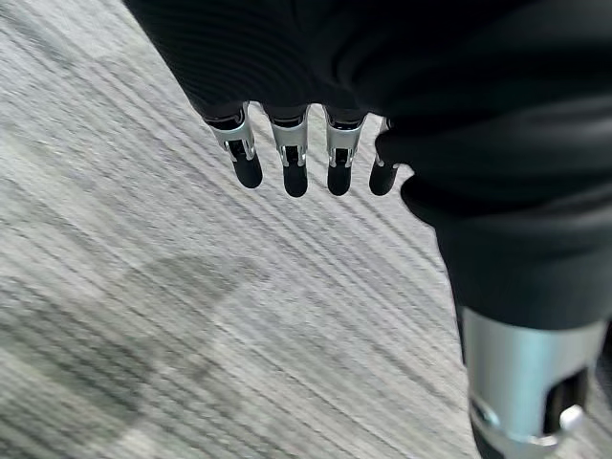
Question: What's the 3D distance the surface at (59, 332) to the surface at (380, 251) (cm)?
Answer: approx. 33.4 cm

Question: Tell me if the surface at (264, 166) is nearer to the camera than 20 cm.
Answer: no

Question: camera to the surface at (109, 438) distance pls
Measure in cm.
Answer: approx. 19.1 cm

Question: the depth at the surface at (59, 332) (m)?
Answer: approx. 0.199 m

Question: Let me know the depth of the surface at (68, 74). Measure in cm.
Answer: approx. 27.5 cm

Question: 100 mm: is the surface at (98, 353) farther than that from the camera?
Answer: yes

